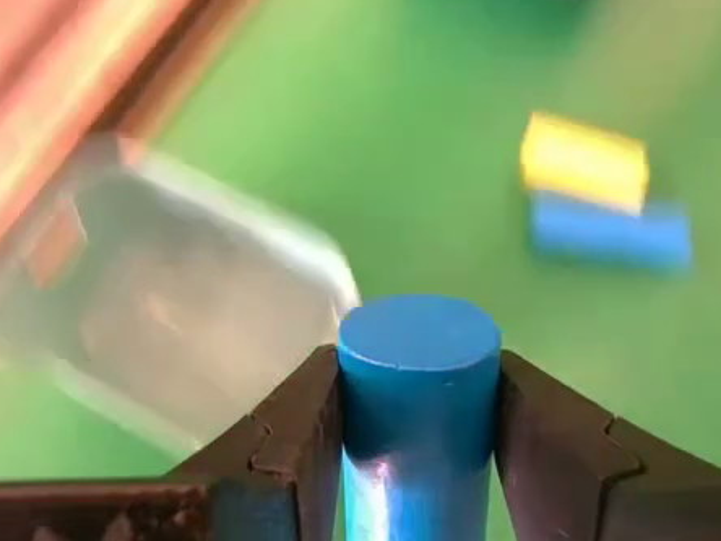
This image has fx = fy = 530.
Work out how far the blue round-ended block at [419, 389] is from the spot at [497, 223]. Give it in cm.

Roughly 21.3 cm.

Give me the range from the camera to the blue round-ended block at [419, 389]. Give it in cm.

Roughly 8.2 cm.

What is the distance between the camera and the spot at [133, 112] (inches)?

Roughly 12.7 in.

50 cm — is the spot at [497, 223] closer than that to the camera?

Yes.

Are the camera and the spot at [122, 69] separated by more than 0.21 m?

Yes.

